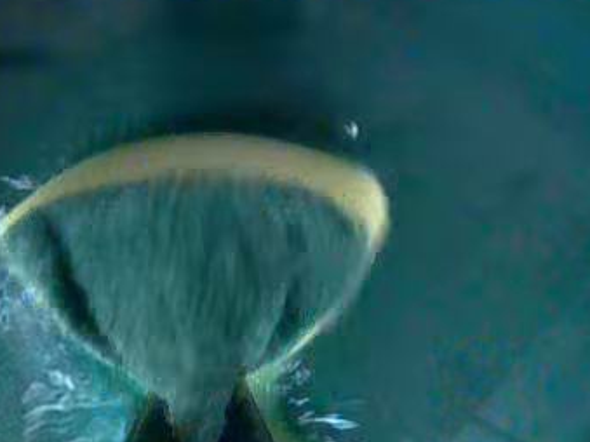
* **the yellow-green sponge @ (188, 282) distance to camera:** 3 inches
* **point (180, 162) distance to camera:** 3 inches
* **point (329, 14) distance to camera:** 4 inches
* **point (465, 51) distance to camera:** 4 inches
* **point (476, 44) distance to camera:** 4 inches
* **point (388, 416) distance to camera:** 4 inches
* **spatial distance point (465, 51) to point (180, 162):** 2 inches
